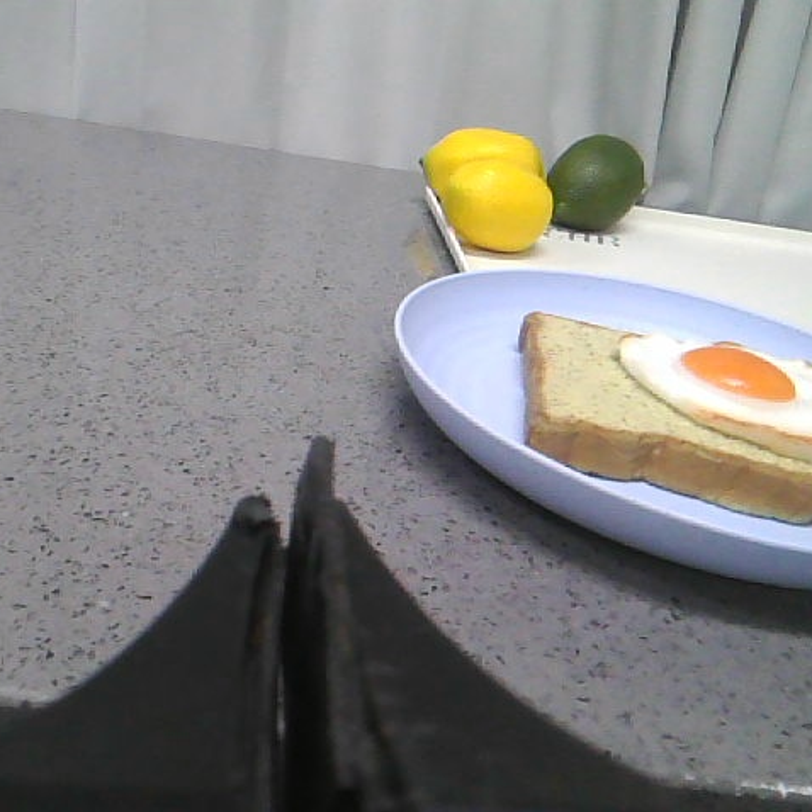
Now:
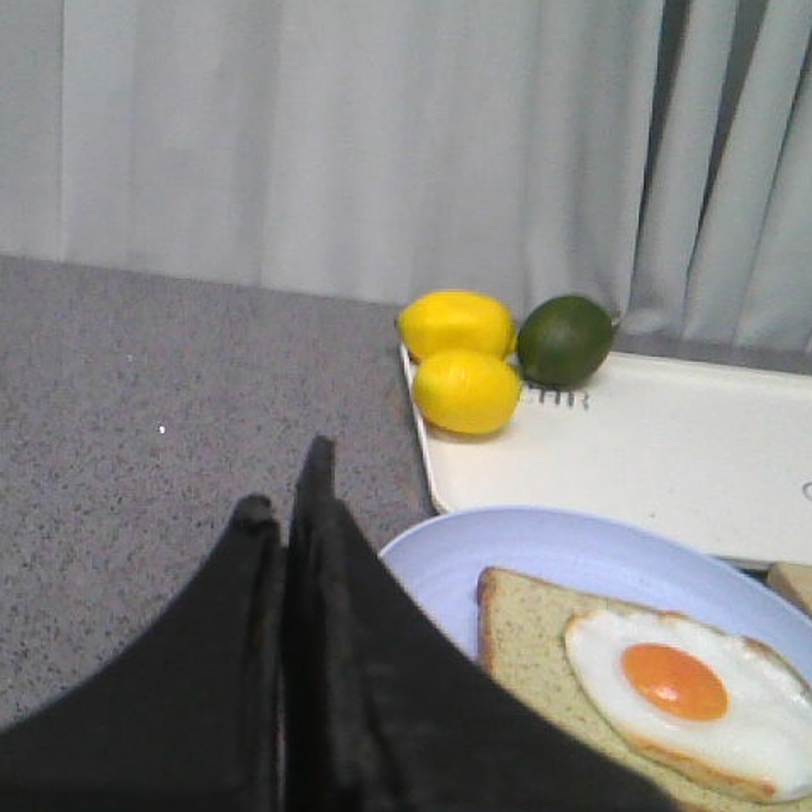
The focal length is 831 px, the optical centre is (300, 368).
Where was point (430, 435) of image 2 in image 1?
[461, 246]
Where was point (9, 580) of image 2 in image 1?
[32, 308]
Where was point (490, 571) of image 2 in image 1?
[534, 315]
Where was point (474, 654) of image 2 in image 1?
[520, 384]
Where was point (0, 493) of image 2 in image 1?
[20, 255]
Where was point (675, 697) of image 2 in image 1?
[741, 383]
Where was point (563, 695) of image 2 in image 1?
[621, 389]
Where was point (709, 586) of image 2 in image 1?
[760, 342]
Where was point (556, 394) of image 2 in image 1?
[585, 236]
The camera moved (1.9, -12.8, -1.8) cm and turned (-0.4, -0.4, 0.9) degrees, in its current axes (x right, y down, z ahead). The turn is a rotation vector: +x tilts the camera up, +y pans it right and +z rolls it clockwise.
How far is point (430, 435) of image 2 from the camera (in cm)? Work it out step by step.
Same point in image 1: (461, 246)
Lens distortion: small
Without the rotation = (461, 246) rotated by (0.4, 0.4, -0.9) degrees = (465, 237)
Parallax in y = 237 - 435 = -198 px
Pixels from centre = 237 - 368 = -131 px
Depth = (focal length · move down - pixels from centre · move ahead) / parallax = (831 · (-12.8) - (-131) · (-1.8)) / (-198) = (-10636.8 - 235.8) / (-198) = -10872.6 / (-198) = 54.9 cm
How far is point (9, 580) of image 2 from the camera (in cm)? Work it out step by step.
Same point in image 1: (32, 308)
Lens distortion: small
Without the rotation = (32, 308) rotated by (0.4, 0.4, -0.9) degrees = (37, 306)
Parallax in y = 306 - 580 = -274 px
Pixels from centre = 306 - 368 = -62 px
Depth = (focal length · move down - pixels from centre · move ahead) / parallax = (831 · (-12.8) - (-62) · (-1.8)) / (-274) = (-10636.8 - 111.6) / (-274) = -10748.4 / (-274) = 39.2 cm
